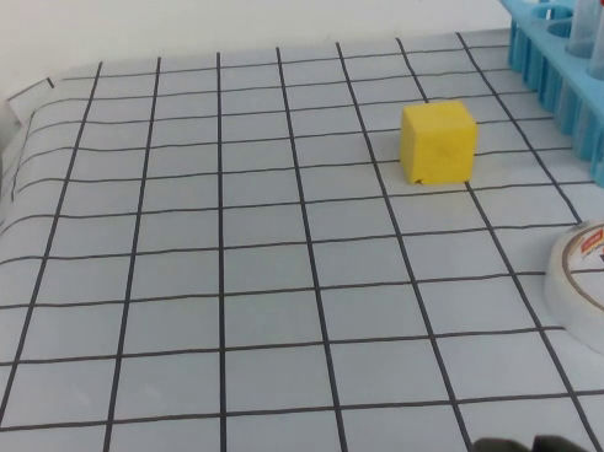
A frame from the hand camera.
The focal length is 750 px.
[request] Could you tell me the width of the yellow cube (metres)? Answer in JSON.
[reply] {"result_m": 0.046}
